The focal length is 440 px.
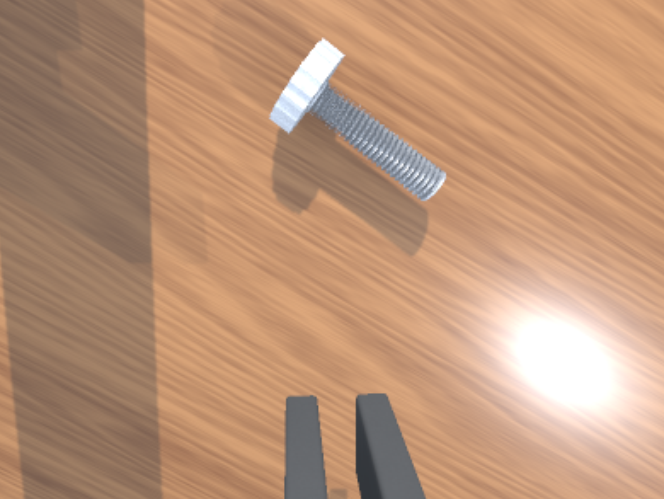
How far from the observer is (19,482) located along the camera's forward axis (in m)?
0.185

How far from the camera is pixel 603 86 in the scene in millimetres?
157

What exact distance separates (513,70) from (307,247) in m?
0.093

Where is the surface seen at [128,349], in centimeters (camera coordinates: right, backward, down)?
(-8.3, -17.2, 4.1)

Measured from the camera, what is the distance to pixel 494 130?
0.159m

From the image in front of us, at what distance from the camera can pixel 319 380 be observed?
179 mm

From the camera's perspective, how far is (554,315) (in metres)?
0.177

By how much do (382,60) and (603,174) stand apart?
0.290 feet

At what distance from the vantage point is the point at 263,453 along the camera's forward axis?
18.7 centimetres

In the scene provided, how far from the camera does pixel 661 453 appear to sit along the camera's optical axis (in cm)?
19.5

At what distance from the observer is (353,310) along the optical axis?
0.173 m

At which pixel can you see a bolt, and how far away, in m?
(353,123), 0.137 m

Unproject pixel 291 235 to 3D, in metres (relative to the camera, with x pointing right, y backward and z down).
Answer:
(-0.016, -0.164, -0.005)

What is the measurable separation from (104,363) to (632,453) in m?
0.222
